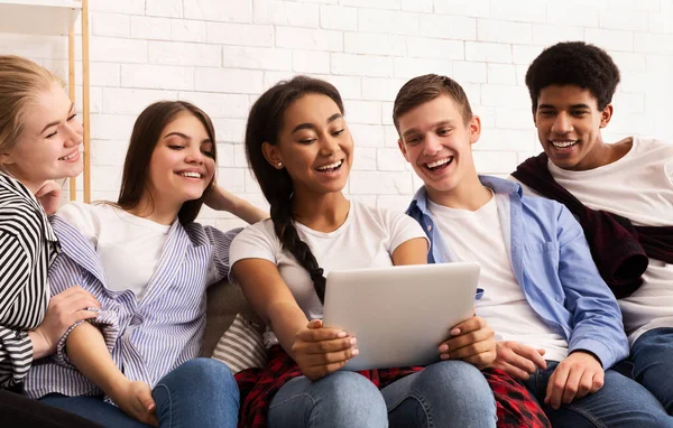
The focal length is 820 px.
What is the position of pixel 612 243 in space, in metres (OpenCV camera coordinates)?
(0.67, 0.07, 1.99)

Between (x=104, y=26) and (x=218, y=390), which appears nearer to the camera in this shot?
(x=218, y=390)

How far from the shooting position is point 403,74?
11.7 ft

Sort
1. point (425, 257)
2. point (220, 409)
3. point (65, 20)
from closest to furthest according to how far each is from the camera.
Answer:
point (220, 409) < point (425, 257) < point (65, 20)

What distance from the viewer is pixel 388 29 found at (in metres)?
3.56

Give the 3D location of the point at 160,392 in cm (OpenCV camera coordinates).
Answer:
(-32, 32, 148)

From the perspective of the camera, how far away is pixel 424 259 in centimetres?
182

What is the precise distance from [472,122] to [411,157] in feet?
0.69

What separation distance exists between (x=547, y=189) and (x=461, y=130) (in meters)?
0.33

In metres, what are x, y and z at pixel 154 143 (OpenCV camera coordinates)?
(-0.42, -0.16, 1.91)

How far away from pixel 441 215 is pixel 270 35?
5.45 ft

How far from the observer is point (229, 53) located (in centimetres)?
333

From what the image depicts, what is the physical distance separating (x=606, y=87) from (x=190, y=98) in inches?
66.6

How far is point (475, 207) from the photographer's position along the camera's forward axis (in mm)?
2018

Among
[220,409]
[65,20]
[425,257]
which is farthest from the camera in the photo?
[65,20]

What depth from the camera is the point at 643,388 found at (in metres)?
1.71

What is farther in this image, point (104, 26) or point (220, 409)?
point (104, 26)

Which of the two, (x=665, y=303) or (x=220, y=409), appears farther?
(x=665, y=303)

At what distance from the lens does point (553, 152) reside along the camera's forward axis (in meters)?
2.21

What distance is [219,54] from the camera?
10.9 ft

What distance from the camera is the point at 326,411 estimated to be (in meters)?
1.38

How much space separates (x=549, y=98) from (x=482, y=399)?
106cm

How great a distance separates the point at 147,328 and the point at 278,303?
12.0 inches
